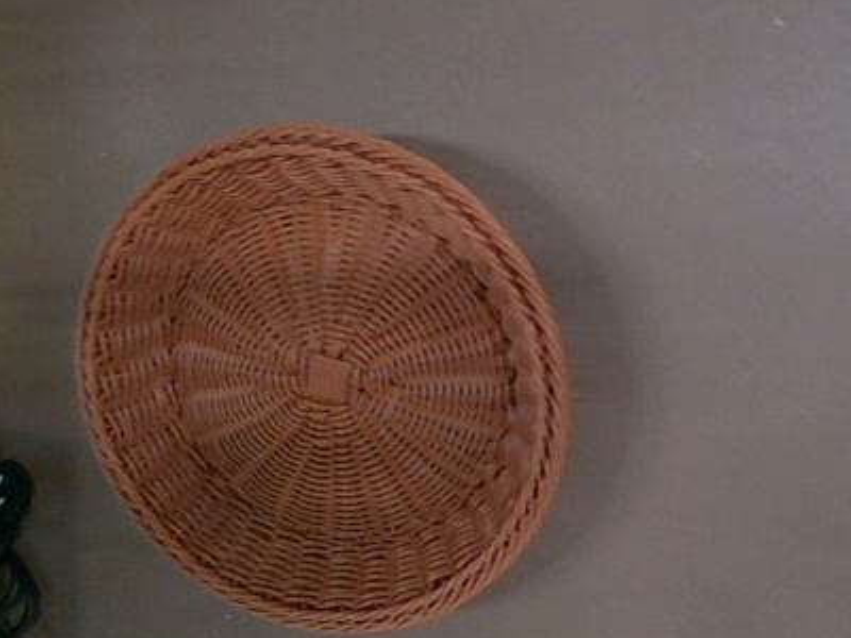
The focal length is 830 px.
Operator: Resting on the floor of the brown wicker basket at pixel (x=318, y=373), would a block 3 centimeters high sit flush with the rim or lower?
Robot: yes
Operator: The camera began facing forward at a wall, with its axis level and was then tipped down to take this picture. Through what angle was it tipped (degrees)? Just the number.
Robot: 71
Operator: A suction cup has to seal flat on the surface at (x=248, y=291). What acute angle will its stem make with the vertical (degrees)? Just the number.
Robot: 5
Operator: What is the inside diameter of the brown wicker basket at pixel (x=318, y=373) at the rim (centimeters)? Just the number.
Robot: 27
